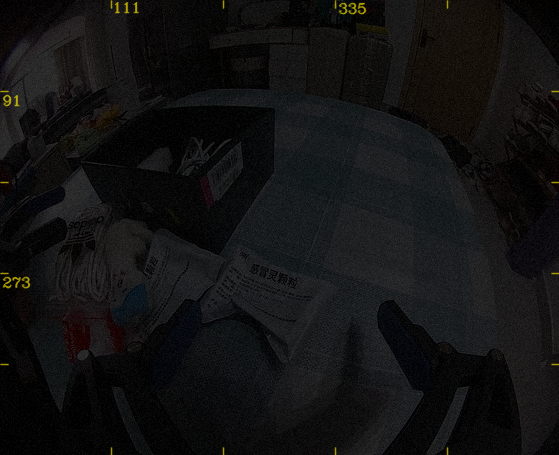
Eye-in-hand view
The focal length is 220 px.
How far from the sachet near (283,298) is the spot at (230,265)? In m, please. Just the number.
0.04
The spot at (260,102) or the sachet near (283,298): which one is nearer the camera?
sachet near (283,298)
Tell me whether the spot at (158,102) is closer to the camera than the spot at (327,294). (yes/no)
no
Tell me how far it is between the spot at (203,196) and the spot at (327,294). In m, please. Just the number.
0.10
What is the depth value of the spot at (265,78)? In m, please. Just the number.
1.58
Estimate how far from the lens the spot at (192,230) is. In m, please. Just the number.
0.14
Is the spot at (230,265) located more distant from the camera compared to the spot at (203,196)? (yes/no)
yes
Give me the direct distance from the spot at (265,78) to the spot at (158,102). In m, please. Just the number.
1.23
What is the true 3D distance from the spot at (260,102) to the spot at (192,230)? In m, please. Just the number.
0.39
